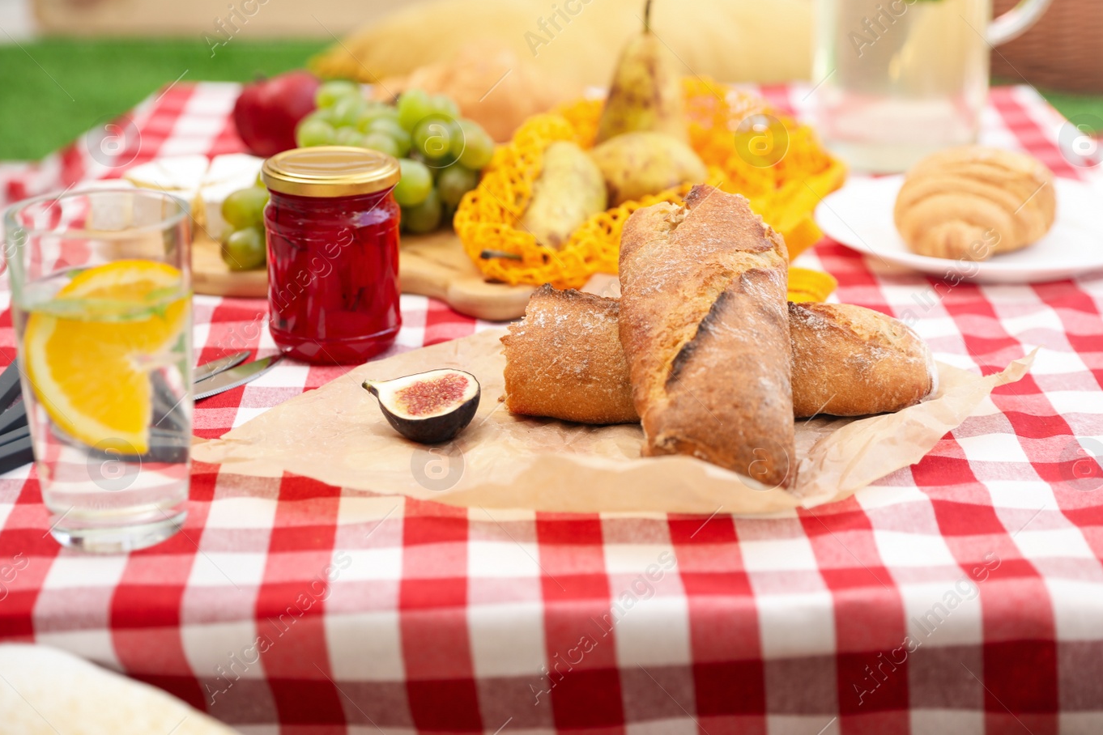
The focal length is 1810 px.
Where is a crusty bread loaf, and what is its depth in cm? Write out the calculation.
Pixel: (599, 379)
Edge pixels: (506, 359), (934, 367)
Size in the image = √((934 − 506)² + (367 − 359)²) = 428 px
True size ≈ 16.8 cm
Depth = focal length × true size ÷ size in the image = 1810 × 16.8 ÷ 428 = 71.0 cm
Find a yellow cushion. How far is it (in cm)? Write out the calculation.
Pixel: (597, 24)
Edge pixels: (313, 63), (811, 16)
Size in the image = √((811 − 313)² + (63 − 16)²) = 500 px
True size ≈ 44.5 cm
Depth = focal length × true size ÷ size in the image = 1810 × 44.5 ÷ 500 = 161.1 cm
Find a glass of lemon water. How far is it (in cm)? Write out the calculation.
Pixel: (107, 359)
Edge pixels: (94, 191), (120, 551)
Size in the image = √((120 − 94)² + (551 − 191)²) = 361 px
True size ≈ 12.8 cm
Depth = focal length × true size ÷ size in the image = 1810 × 12.8 ÷ 361 = 64.2 cm
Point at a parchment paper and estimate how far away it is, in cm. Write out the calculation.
Pixel: (568, 453)
Edge pixels: (198, 447), (1021, 375)
Size in the image = √((1021 − 198)² + (447 − 375)²) = 826 px
True size ≈ 31.4 cm
Depth = focal length × true size ÷ size in the image = 1810 × 31.4 ÷ 826 = 68.8 cm
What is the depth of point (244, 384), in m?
0.764
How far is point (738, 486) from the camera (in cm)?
64.7
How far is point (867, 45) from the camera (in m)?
1.000
